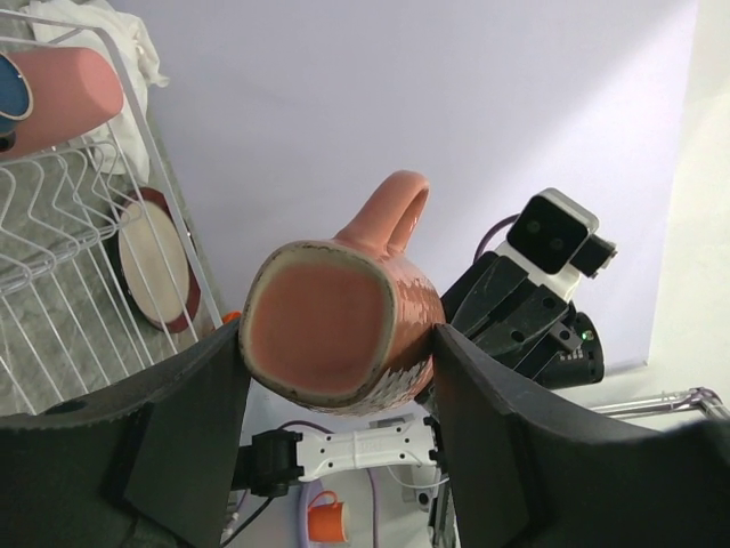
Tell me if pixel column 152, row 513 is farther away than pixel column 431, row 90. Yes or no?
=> No.
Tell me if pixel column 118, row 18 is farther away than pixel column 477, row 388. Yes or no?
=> Yes.
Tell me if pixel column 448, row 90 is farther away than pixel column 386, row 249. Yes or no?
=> Yes.
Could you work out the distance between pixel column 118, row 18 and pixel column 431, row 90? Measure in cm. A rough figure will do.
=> 45 cm.
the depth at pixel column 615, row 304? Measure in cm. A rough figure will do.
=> 88 cm.
